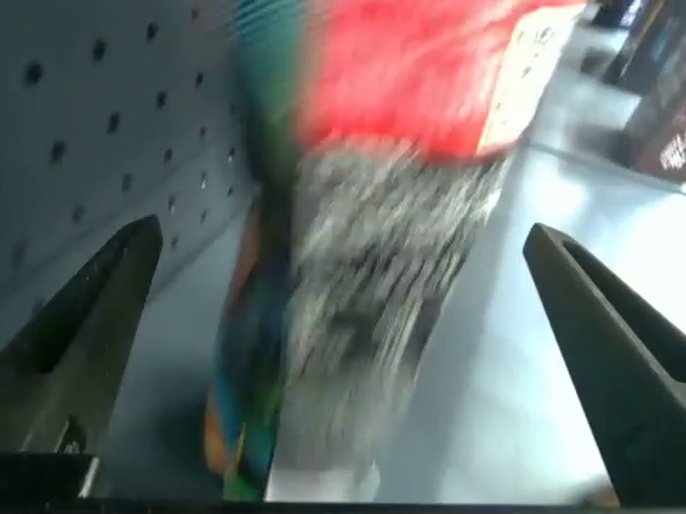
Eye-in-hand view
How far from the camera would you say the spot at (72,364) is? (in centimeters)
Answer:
8
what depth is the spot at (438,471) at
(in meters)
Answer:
0.19
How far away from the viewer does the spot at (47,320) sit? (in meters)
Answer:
0.08
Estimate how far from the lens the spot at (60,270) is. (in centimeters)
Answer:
15
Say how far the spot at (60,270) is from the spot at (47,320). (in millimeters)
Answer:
84
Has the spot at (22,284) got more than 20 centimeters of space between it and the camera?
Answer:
No
